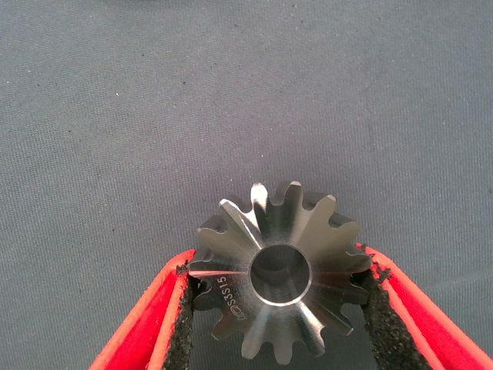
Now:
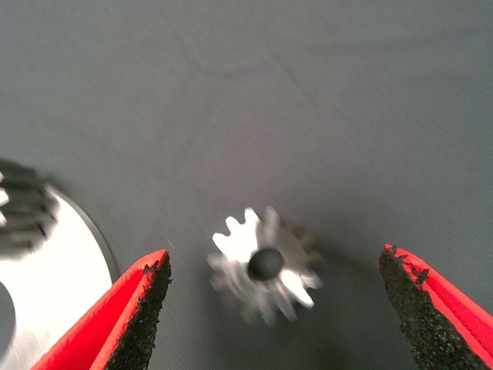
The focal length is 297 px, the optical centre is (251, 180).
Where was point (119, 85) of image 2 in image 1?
out of view
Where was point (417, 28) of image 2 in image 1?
out of view
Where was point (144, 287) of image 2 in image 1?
on the gripper
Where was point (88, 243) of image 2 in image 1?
out of view
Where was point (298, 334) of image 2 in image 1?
out of view
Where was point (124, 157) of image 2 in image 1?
out of view
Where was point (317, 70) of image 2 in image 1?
out of view
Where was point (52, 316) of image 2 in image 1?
out of view
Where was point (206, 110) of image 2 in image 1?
out of view
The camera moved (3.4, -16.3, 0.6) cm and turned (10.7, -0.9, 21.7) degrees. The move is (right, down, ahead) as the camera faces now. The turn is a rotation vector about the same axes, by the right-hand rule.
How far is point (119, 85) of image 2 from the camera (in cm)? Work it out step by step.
Same point in image 1: out of view, so can't triangulate
Depth ≈ 14.2 cm
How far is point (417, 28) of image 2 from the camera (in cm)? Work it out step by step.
Same point in image 1: out of view, so can't triangulate
Depth ≈ 14.4 cm
